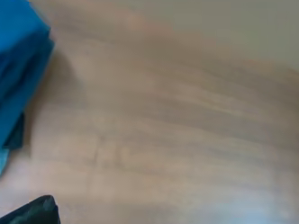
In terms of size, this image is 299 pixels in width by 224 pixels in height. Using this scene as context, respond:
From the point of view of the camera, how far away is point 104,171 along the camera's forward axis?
0.485m

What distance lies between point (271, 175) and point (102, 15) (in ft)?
1.565

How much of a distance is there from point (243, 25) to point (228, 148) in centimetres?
27.2

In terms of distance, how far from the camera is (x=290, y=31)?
23.78 inches

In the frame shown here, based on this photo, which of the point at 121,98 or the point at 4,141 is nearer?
the point at 4,141

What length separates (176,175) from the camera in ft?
1.704

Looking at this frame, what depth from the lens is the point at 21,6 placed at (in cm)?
39.0

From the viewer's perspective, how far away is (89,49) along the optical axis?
1.838ft

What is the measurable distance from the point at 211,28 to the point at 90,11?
0.256m

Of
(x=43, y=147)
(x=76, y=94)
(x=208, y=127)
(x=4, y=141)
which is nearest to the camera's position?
(x=4, y=141)

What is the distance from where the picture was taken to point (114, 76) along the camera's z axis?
555mm

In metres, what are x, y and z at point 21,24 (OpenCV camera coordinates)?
(-0.150, -0.105, 0.379)

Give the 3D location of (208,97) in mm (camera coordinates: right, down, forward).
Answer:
(125, -30, 608)

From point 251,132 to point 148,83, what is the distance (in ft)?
0.807

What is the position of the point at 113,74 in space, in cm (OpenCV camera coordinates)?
(-6.3, -7.0, 55.7)

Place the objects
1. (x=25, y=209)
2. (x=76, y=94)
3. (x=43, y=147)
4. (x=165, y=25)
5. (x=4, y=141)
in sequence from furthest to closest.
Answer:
(x=165, y=25) > (x=76, y=94) > (x=43, y=147) > (x=4, y=141) > (x=25, y=209)

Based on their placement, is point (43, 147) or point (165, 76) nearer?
point (43, 147)

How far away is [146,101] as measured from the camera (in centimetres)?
55.7

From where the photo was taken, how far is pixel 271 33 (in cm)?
62.1

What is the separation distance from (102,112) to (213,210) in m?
0.261

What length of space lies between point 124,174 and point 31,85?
194mm

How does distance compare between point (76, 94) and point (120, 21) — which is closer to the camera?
point (76, 94)

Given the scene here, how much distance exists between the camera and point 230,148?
57.8cm
